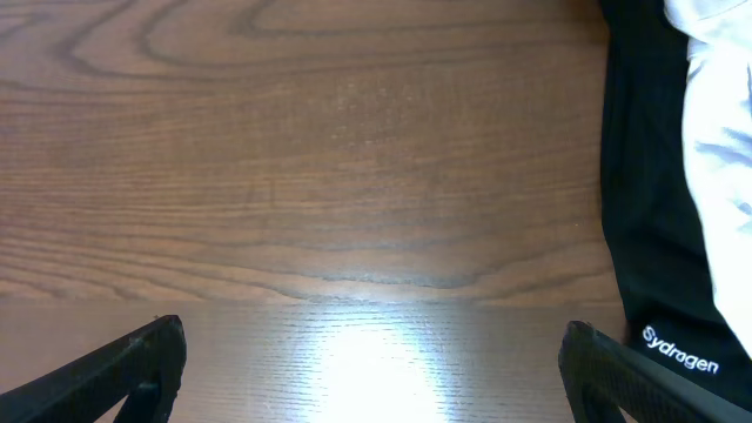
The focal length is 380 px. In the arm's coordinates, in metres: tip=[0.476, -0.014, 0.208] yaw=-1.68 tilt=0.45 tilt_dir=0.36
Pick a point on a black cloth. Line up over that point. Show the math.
Black cloth: at (651, 221)
Where the gripper would land: (430, 245)
Error right in the image ≈ 0.148 m
Error up in the image ≈ 0.024 m
Image right, in the arm's axes = (cos(yaw), sin(yaw)) = (cos(-1.68), sin(-1.68)) = (-0.109, -0.994)
Image up, in the arm's axes = (-sin(yaw), cos(yaw)) = (0.994, -0.109)
Move = error right × image right + error up × image up = 0.148 × (-0.109, -0.994) + 0.024 × (0.994, -0.109) = (0.008, -0.150) m
Target = tip + move = (0.476, -0.014) + (0.008, -0.150) = (0.484, -0.164) m
Length of the move = √(0.008² + (-0.150)²) = 0.150 m
Lined up before moving (within 0.02 m)? 0.150 ≥ 0.02, so no
